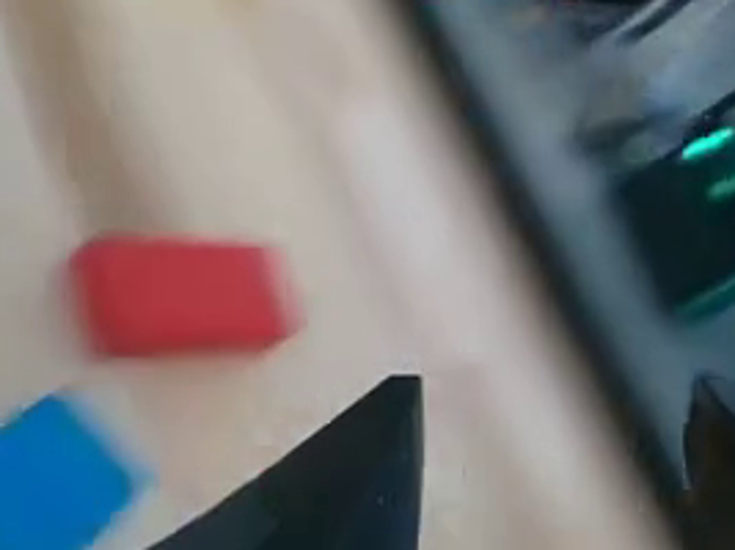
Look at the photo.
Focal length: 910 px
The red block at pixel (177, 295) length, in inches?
I'd guess 2.3 inches.

